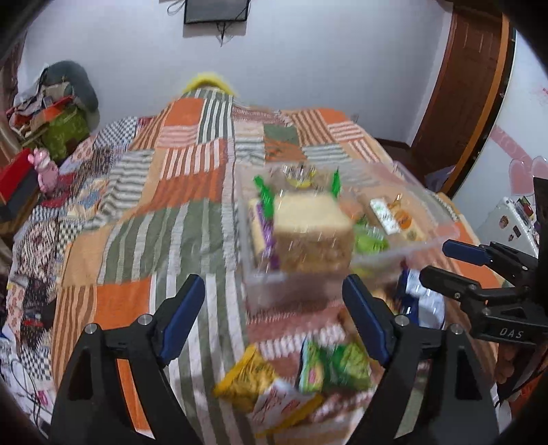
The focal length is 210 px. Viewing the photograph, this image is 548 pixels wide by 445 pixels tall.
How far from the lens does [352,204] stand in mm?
254

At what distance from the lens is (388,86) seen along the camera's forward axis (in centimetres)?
142.9

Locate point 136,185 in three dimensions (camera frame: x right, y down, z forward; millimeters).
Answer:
(-318, -82, 405)

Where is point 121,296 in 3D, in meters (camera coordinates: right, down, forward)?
(-0.195, 0.096, 0.202)

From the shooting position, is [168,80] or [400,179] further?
[168,80]

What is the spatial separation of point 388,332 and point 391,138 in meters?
2.43

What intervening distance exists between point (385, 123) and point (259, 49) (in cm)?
141.8

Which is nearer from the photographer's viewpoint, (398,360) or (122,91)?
(398,360)

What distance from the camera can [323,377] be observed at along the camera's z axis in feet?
0.43

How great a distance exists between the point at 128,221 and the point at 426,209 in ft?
1.64

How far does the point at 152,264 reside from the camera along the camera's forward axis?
225 mm

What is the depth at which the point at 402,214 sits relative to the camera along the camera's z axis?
0.846 ft

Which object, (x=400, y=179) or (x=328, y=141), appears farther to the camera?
(x=328, y=141)

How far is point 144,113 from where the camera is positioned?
1.18 metres

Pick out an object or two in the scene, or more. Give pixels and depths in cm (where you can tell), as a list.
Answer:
- pink toy [43,167]
- tan bread loaf [313,233]: 13.4 cm
- wooden door [459,79]
- clear plastic bin [441,239]
- patchwork quilt [164,191]

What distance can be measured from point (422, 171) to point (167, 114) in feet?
7.25

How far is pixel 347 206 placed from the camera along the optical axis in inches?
9.74

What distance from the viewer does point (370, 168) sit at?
0.949 feet
